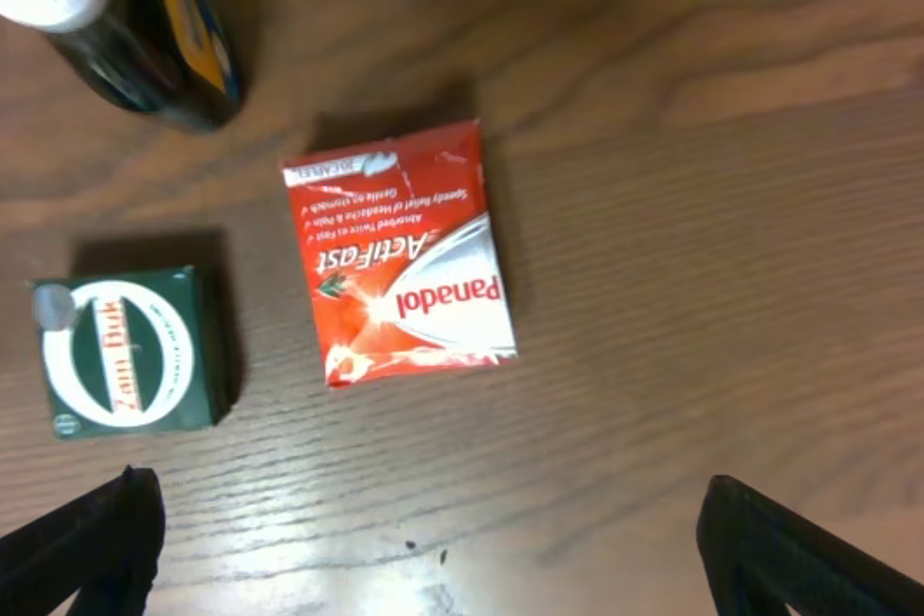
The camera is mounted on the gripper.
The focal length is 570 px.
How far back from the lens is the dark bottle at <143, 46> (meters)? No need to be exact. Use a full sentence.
The dark bottle at <143, 46> appears at a camera distance of 0.15 m.

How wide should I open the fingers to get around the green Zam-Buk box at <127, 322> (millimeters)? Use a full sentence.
The real width of the green Zam-Buk box at <127, 322> is roughly 63 mm.

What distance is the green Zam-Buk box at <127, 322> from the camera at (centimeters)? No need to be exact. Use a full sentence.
From the viewpoint of this photo, the green Zam-Buk box at <127, 322> is 21 cm away.

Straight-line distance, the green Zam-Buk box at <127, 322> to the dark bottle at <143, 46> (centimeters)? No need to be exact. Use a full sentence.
The estimated distance from the dark bottle at <143, 46> to the green Zam-Buk box at <127, 322> is 10 cm.

